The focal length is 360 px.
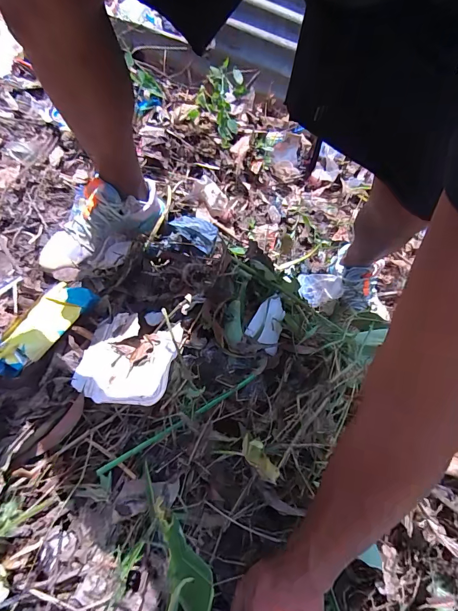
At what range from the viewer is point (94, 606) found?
15.08 inches

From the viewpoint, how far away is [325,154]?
1203 mm

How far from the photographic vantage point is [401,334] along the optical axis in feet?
0.798

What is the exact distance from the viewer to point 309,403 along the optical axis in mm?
530

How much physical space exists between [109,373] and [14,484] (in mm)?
181

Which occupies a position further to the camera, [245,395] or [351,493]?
[245,395]

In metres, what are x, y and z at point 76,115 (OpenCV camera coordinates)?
(-0.213, -0.265, 0.499)

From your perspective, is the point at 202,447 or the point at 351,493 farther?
the point at 202,447

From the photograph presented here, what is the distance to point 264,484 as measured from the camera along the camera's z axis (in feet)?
1.528

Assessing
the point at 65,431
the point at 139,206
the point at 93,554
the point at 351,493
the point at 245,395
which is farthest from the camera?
the point at 139,206

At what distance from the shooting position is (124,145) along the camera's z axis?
23.19 inches

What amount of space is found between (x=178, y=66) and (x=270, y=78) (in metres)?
0.306

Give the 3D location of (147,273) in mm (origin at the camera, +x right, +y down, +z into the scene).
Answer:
(-162, -64, 713)

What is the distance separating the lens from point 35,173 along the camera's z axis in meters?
0.789

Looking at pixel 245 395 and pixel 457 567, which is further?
pixel 245 395

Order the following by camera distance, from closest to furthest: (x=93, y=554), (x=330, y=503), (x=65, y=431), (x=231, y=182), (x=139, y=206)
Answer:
(x=330, y=503), (x=93, y=554), (x=65, y=431), (x=139, y=206), (x=231, y=182)

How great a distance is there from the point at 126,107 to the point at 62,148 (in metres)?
0.401

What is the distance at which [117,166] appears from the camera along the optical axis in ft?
2.028

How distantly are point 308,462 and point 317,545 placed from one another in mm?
164

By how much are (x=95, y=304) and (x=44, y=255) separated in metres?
0.185

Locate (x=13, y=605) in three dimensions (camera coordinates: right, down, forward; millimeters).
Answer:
(-228, 317, 378)

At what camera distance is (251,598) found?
39.8cm

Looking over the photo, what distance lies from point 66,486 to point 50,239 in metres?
0.464
